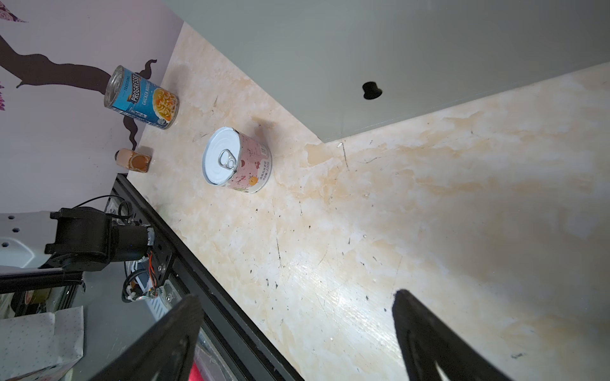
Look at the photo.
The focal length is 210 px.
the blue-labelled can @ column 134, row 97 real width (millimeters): 79
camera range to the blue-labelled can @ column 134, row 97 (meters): 0.428
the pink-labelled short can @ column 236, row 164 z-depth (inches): 10.1
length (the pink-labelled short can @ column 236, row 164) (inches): 3.7
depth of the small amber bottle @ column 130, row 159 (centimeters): 49.2
